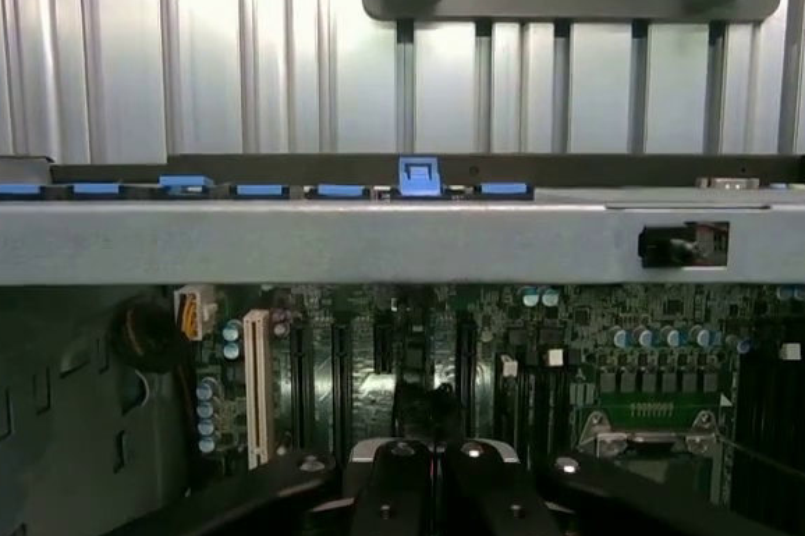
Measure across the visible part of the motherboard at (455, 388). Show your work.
Actual size ≈ 27.0 cm
Endpoints: (198, 385), (736, 393)
Size in the image = sqrt((736 - 198)^2 + (393 - 385)^2) = 538 px
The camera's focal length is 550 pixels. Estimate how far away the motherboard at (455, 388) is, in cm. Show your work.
Depth = focal length * actual size / size in the image = 550 * 27.0 / 538 = 27.6 cm
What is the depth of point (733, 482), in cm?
28.1
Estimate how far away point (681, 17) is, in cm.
27.3
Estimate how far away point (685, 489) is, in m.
0.28
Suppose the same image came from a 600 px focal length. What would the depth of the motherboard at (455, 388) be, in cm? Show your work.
Depth = focal length * actual size / size in the image = 600 * 27.0 / 538 = 30.1 cm
